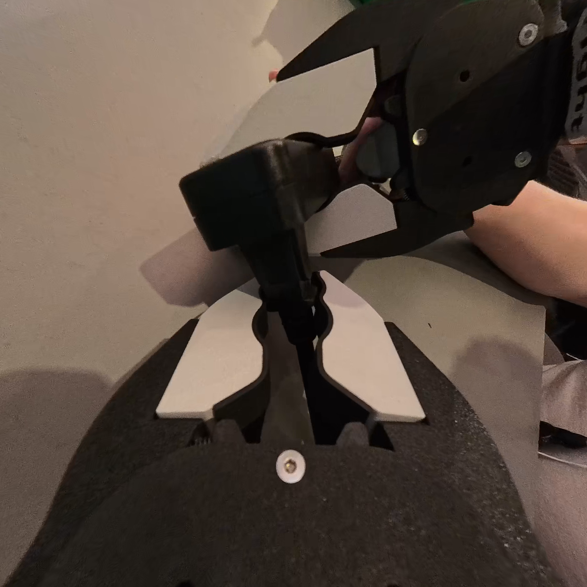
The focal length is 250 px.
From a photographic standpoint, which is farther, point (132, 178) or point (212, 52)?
point (212, 52)

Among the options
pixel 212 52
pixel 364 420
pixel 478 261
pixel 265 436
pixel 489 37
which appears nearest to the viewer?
pixel 364 420

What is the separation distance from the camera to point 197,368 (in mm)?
74

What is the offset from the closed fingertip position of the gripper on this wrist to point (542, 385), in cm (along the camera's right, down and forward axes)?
(28.0, 11.1, 13.2)

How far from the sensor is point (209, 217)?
0.08 meters

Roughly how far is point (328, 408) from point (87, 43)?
0.24 m

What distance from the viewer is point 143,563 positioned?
0.04m

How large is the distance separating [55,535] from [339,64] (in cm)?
15.9

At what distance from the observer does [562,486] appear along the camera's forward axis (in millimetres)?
208

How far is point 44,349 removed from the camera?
106 mm

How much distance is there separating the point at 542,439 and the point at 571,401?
0.06 meters

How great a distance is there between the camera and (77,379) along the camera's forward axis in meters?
0.11

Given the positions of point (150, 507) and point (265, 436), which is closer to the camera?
point (150, 507)

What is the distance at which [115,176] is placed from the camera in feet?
0.45

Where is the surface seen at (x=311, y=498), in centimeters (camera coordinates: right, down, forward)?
(0.3, 3.8, 4.5)

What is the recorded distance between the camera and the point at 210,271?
144mm

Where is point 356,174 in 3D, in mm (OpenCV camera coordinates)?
(39, -75, 154)

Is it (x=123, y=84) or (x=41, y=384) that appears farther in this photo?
(x=123, y=84)

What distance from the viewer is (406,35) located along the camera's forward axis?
94 mm

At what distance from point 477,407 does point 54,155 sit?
0.33m

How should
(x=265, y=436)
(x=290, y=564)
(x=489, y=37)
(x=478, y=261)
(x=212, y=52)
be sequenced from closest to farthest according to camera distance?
1. (x=290, y=564)
2. (x=489, y=37)
3. (x=265, y=436)
4. (x=212, y=52)
5. (x=478, y=261)

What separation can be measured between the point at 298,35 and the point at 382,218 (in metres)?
0.24

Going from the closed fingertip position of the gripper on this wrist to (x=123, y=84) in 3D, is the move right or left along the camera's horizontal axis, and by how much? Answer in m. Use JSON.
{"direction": "left", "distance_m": 0.103}

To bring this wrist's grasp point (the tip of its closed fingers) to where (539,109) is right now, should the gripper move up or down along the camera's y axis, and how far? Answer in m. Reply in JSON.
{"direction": "up", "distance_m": 0.063}

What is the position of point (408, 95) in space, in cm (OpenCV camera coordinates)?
(4.6, -7.9, 9.9)

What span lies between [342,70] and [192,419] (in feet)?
0.45

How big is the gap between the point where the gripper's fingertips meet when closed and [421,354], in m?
0.08
